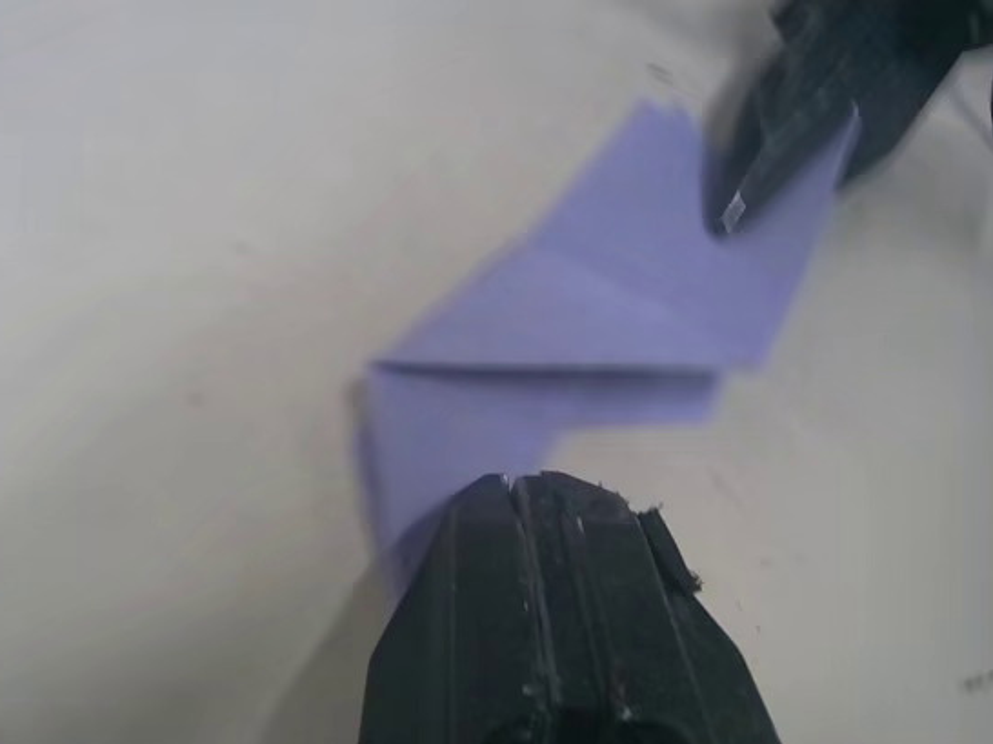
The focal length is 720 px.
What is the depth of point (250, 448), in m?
0.105
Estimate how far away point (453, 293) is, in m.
0.126
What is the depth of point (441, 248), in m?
0.132
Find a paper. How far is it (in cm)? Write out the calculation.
Location: (611, 319)
Opposite edges: (524, 240), (695, 419)
Apparent span = sqrt((695 - 524)^2 + (419 - 240)^2) = 248 px
Real span: about 4.6 cm
Depth = focal length * real span / apparent span = 720 * 4.6 / 248 = 13.4 cm
